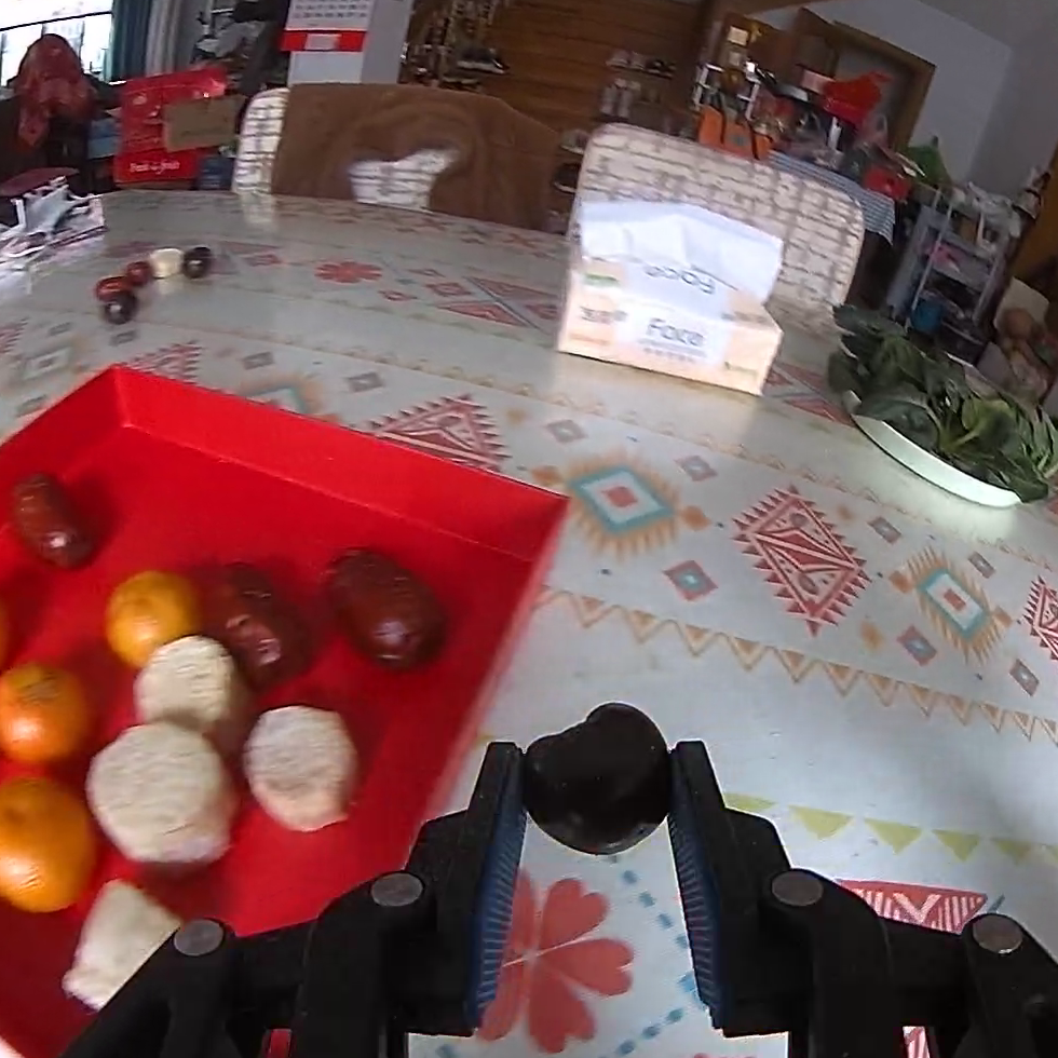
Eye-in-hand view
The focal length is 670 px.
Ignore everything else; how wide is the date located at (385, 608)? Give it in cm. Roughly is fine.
3 cm.
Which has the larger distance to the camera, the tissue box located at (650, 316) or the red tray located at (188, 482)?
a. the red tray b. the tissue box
b
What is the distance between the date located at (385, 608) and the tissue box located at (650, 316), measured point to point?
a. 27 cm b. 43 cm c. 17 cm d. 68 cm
a
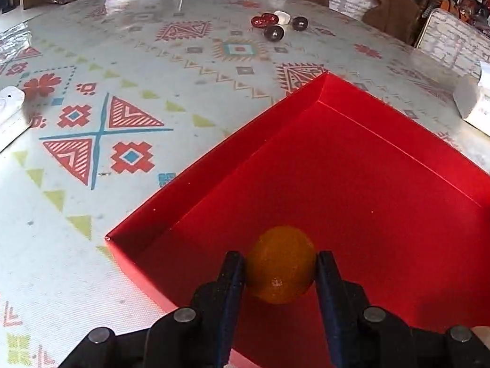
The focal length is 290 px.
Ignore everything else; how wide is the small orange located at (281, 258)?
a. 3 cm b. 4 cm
a
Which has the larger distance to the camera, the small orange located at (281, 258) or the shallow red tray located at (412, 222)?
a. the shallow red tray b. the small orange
a
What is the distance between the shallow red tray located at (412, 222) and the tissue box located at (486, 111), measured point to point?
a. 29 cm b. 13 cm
a
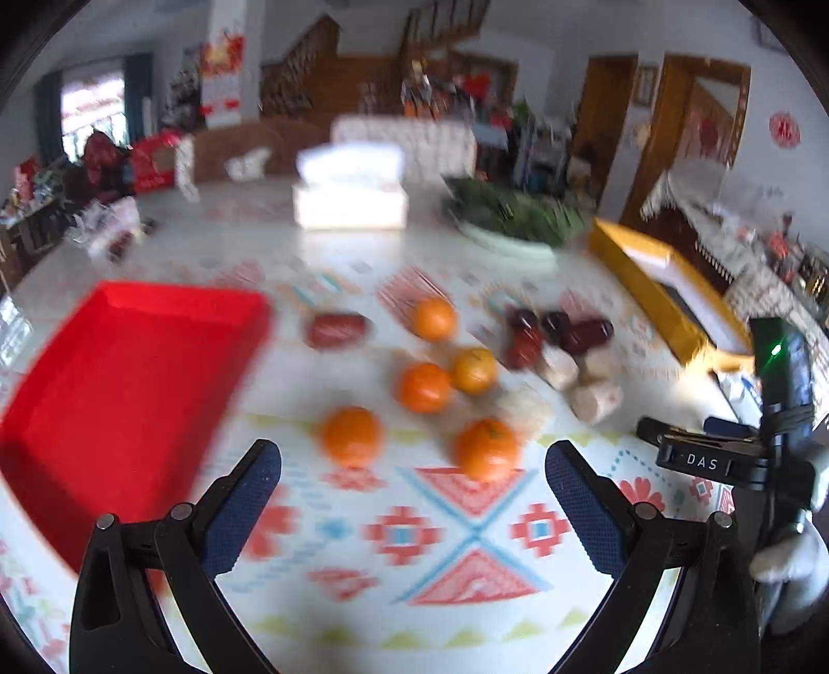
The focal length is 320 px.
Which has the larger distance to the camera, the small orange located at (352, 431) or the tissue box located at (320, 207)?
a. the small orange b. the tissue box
b
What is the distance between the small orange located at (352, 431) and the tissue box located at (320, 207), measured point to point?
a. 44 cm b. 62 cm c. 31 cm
c
